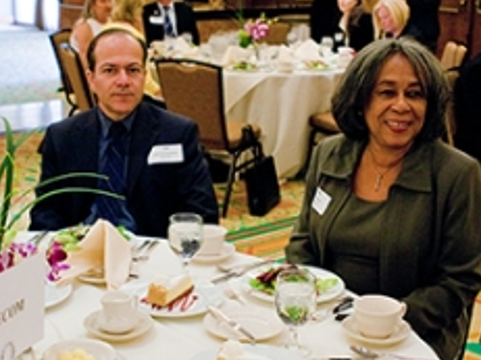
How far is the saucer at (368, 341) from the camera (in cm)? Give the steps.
Endpoints: (343, 331), (409, 334)
Physical span ~ 14.8 cm
Apparent span = sqrt((409 - 343)**2 + (334 - 331)**2) = 66 px
Focal length ~ 840 px
Distance = focal length * physical span / apparent span = 840 * 14.8 / 66 = 188.4 cm
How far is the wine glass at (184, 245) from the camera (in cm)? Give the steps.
Endpoints: (189, 212), (184, 270)
Physical span ~ 14.9 cm
Apparent span = sqrt((189 - 184)**2 + (270 - 212)**2) = 58 px
Distance = focal length * physical span / apparent span = 840 * 14.9 / 58 = 215.8 cm
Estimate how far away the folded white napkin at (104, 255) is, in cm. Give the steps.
Endpoints: (107, 221), (107, 288)
Physical span ~ 17.1 cm
Apparent span = 288 - 221 = 67 px
Distance = focal length * physical span / apparent span = 840 * 17.1 / 67 = 214.4 cm
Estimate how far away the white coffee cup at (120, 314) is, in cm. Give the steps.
Endpoints: (118, 289), (118, 334)
Physical span ~ 9.8 cm
Apparent span = 334 - 289 = 45 px
Distance = focal length * physical span / apparent span = 840 * 9.8 / 45 = 182.9 cm
